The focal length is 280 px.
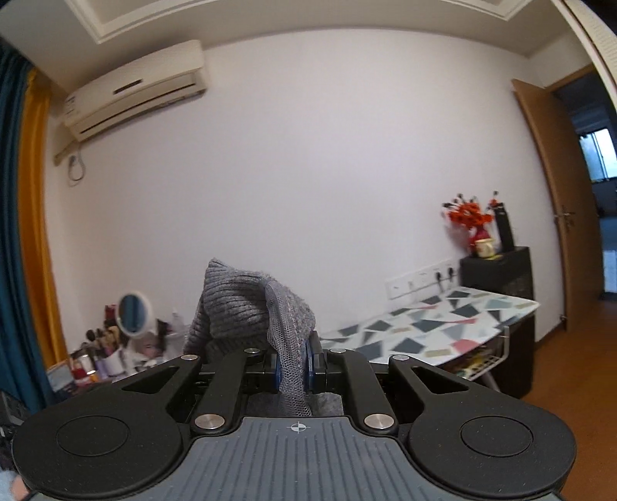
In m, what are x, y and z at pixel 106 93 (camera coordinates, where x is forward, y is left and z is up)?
(1.055, 0.996, 0.908)

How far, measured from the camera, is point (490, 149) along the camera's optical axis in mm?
1430

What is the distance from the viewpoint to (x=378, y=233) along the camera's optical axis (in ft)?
4.450

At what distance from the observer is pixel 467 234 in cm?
140.7

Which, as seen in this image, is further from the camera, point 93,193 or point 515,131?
point 515,131

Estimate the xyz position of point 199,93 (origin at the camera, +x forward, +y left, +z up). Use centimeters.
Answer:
(126.2, 50.9, 91.6)

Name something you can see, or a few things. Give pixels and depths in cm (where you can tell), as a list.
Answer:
- wooden door [555, 192]
- black cabinet [498, 278]: 113.3 cm
- round mirror [133, 312]
- grey knitted garment [247, 305]

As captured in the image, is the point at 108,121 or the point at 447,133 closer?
the point at 108,121

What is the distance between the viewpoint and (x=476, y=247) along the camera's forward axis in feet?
4.318

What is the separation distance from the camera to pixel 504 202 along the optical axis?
4.742ft

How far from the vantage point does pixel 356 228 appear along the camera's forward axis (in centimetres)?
134.6

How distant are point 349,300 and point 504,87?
2.070 meters

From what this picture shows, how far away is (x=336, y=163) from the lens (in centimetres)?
133.1

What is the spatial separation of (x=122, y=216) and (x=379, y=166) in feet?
4.355

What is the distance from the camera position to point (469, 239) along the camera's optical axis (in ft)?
4.507

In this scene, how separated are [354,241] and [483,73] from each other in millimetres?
1740

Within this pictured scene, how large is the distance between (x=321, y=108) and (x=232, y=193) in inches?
25.20
